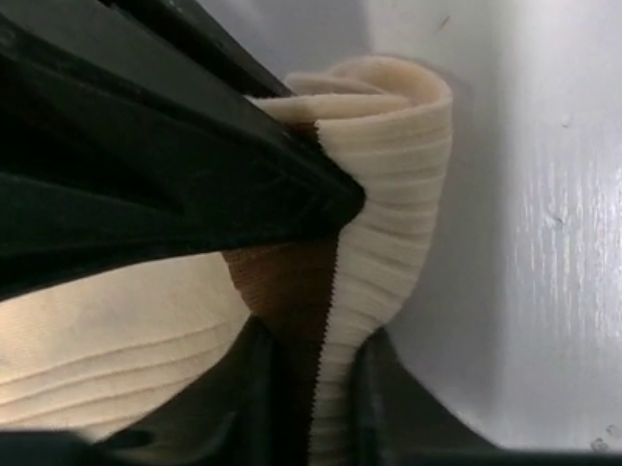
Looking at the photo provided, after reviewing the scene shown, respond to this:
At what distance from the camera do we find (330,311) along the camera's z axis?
121 mm

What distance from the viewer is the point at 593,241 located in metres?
0.131

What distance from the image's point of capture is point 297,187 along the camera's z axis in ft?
0.361

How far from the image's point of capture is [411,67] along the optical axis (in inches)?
5.27

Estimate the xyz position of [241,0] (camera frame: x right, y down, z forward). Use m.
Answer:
(-0.016, -0.056, 0.149)

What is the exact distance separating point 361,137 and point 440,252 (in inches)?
1.55

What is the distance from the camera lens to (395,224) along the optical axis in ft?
0.416

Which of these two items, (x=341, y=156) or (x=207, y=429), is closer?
(x=207, y=429)

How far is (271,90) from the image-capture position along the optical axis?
126mm

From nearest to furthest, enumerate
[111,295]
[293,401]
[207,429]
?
[207,429] → [293,401] → [111,295]

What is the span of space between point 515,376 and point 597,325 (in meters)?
0.023

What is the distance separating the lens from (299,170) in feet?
0.353

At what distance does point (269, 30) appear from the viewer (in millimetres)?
148

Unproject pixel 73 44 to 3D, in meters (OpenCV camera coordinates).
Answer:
(-0.029, -0.023, 0.076)

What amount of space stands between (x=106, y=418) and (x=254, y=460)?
10.5cm

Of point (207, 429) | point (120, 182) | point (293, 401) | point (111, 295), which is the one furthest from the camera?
point (111, 295)

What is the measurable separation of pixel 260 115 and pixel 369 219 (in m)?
0.032

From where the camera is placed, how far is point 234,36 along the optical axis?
151 millimetres

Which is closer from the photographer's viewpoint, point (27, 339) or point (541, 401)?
point (541, 401)

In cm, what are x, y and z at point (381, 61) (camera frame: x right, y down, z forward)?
(1.6, -3.8, 13.7)

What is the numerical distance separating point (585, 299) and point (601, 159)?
0.103 ft

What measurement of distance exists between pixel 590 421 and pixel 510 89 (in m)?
0.079

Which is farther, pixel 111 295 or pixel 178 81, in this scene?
pixel 111 295
